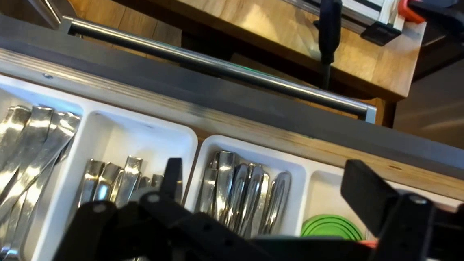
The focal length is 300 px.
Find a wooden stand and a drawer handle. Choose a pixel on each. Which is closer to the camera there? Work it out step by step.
Wooden stand: pixel (370, 60), depth: about 43.0 cm
Drawer handle: pixel (220, 66), depth: about 30.0 cm
Compare the depths: 30.0 < 43.0
Closer to the camera: drawer handle
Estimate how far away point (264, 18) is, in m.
0.42
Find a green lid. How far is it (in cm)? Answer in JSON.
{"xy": [332, 227], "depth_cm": 35.9}
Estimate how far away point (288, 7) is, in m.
0.43
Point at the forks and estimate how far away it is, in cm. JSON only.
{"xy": [230, 186], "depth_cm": 34.3}
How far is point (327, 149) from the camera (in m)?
0.30
